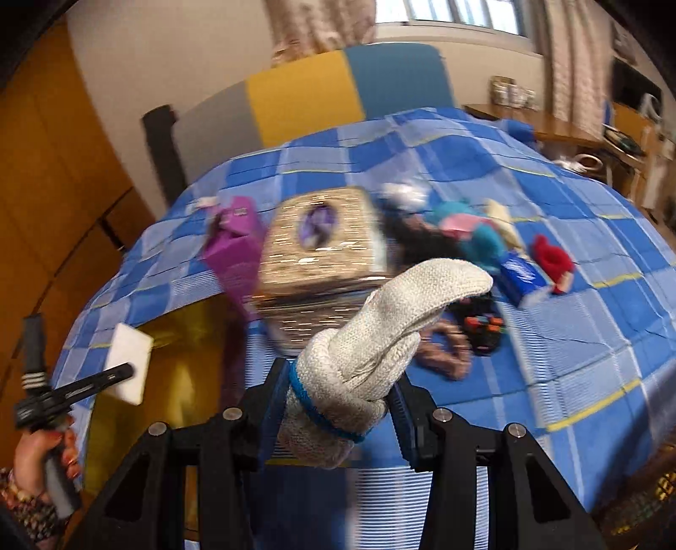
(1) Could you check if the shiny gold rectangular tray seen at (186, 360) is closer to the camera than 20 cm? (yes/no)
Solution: No
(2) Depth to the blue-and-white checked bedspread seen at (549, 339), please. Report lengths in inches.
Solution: Approx. 8.3 in
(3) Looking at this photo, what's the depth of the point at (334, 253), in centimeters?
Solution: Approx. 21.5 cm
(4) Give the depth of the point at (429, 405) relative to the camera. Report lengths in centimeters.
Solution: Approx. 7.9 cm
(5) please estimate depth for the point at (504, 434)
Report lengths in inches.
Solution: Approx. 2.3 in
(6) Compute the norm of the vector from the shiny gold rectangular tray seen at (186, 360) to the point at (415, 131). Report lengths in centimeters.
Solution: Approx. 72.4 cm
